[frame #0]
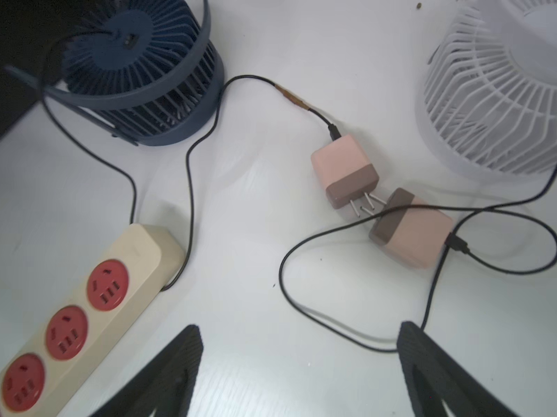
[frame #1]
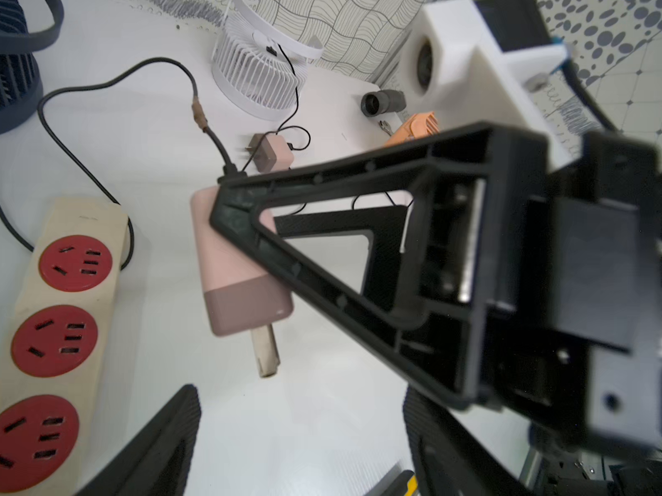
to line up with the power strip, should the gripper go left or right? Left.
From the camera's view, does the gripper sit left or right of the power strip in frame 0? Right.
